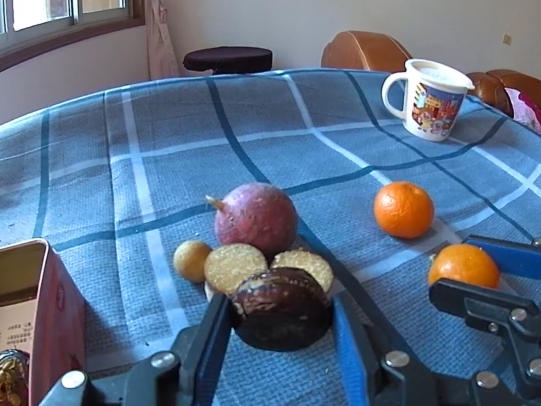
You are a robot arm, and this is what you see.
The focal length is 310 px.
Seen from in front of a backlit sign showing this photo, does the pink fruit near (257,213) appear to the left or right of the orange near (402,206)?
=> left
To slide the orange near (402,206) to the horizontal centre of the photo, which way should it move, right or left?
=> left
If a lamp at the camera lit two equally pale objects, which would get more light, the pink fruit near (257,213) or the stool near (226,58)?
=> the pink fruit
